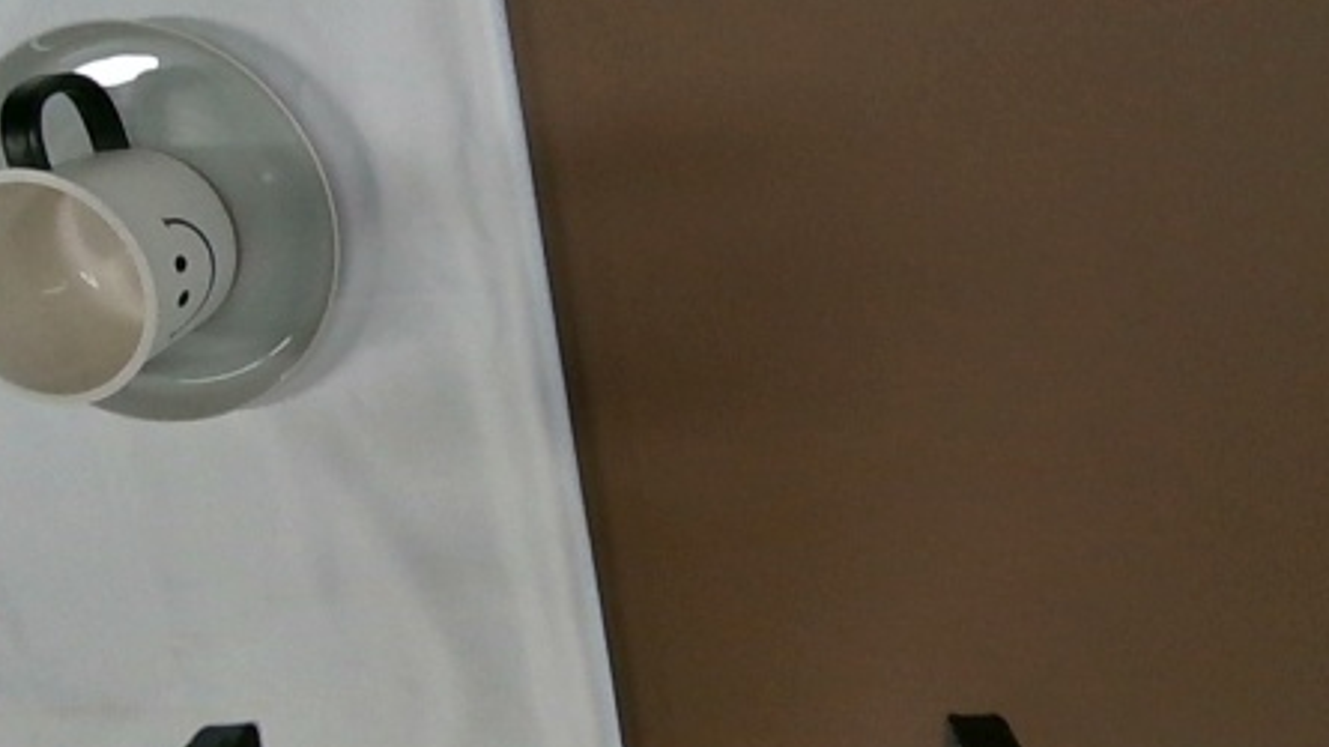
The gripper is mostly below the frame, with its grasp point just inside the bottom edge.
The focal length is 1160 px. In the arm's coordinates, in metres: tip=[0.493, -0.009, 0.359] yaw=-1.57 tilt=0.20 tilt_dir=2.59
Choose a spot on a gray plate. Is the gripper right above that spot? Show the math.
Gray plate: pixel (192, 106)
Going straight down, the gripper lands at: (733, 226)
Error right in the image ≈ -0.234 m
Error up in the image ≈ 0.053 m
Image right, in the arm's axes = (cos(yaw), sin(yaw)) = (cos(-1.57), sin(-1.57)) = (0.001, -1.000)
Image up, in the arm's axes = (-sin(yaw), cos(yaw)) = (1.000, 0.001)
Move = error right × image right + error up × image up = -0.234 × (0.001, -1.000) + 0.053 × (1.000, 0.001) = (0.053, 0.234) m
New position = tip + move = (0.493, -0.009) + (0.053, 0.234) = (0.546, 0.225) m
Distance to move = √(0.053² + 0.234²) = 0.240 m
Lined up (within 0.02 m)? 0.240 ≥ 0.02, so no
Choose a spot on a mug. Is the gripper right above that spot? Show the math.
Mug: pixel (82, 267)
Going straight down, the gripper lands at: (733, 226)
Error right in the image ≈ -0.286 m
Error up in the image ≈ -0.015 m
Image right, in the arm's axes = (cos(yaw), sin(yaw)) = (cos(-1.57), sin(-1.57)) = (0.001, -1.000)
Image up, in the arm's axes = (-sin(yaw), cos(yaw)) = (1.000, 0.001)
Move = error right × image right + error up × image up = -0.286 × (0.001, -1.000) + (-0.015) × (1.000, 0.001) = (-0.015, 0.286) m
New position = tip + move = (0.493, -0.009) + (-0.015, 0.286) = (0.478, 0.277) m
Distance to move = √((-0.015)² + 0.286²) = 0.286 m
Lined up (within 0.02 m)? 0.286 ≥ 0.02, so no
